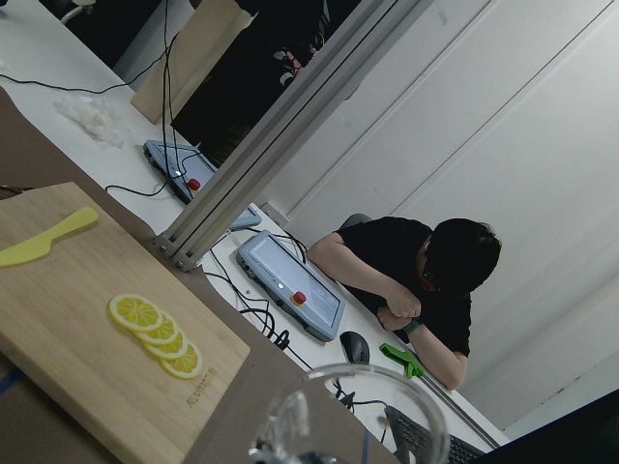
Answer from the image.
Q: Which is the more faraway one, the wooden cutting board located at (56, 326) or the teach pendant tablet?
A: the teach pendant tablet
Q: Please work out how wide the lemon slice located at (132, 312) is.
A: 5.7 cm
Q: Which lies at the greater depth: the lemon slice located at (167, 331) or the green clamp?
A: the green clamp
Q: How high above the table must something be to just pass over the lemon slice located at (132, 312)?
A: 2.8 cm
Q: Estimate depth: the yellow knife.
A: 46.8 cm
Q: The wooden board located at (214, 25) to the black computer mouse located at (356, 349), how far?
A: 89.6 cm
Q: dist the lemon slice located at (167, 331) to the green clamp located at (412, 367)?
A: 91.2 cm
